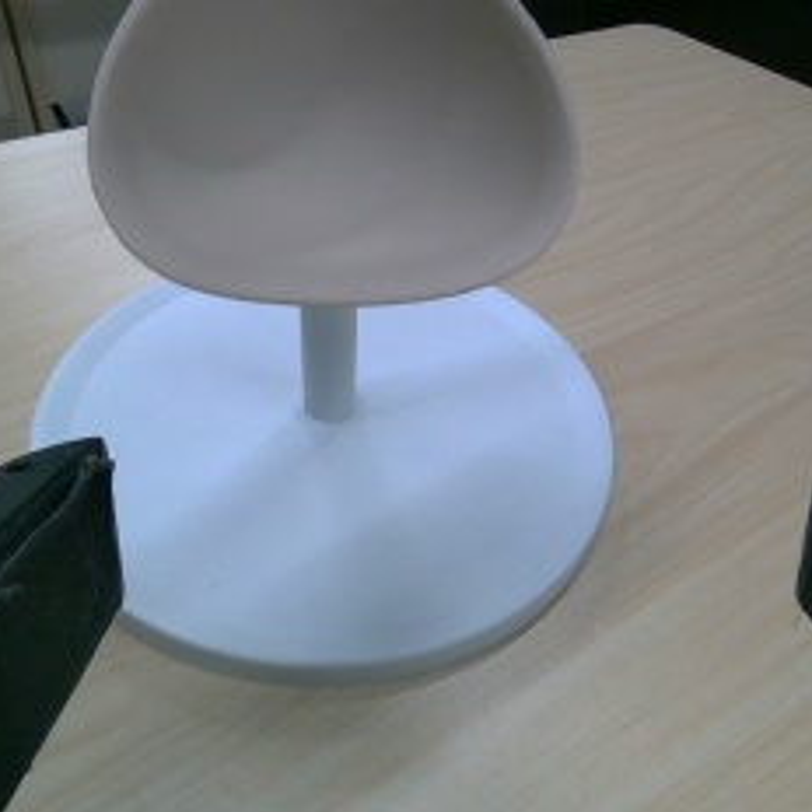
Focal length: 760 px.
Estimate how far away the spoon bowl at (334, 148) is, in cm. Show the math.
True span ~ 8.7 cm
Edges: (89, 152), (575, 152)
Span in the image = 575 - 89 = 486 px
Depth = focal length * true span / span in the image = 760 * 8.7 / 486 = 13.6 cm
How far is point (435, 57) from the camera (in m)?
0.140
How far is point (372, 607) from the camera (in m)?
0.219
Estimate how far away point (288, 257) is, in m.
0.138
